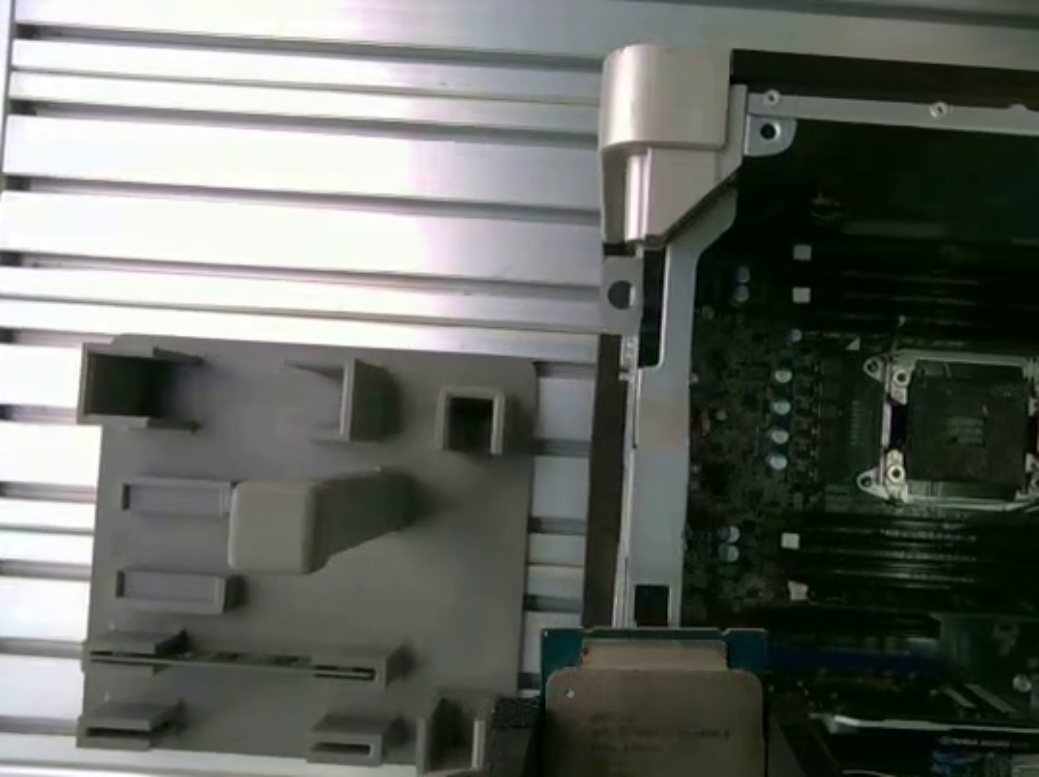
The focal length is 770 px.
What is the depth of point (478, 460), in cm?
38.7
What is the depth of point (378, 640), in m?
0.384
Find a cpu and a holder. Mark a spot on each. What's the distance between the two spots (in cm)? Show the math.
Cpu: pixel (653, 756), depth ≈ 14.9 cm
Holder: pixel (281, 534), depth ≈ 24.5 cm
Offset in the image plane ≈ 11.7 cm
Depth offset = 24.5 − 14.9 = 9.6 cm
Distance = √(offset in the image plane² + depth offset²) = √(11.7² + 9.6²) = 15.1 cm
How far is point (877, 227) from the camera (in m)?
0.361
